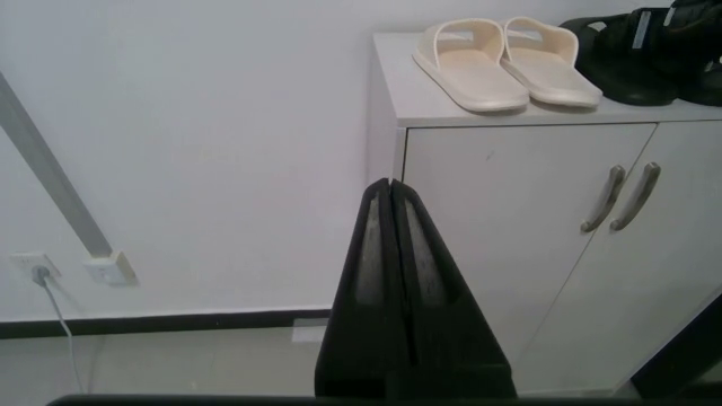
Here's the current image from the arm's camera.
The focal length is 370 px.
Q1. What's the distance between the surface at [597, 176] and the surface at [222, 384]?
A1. 78.8 cm

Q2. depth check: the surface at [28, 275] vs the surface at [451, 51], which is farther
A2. The surface at [28, 275]

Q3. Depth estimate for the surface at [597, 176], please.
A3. 35.2 cm

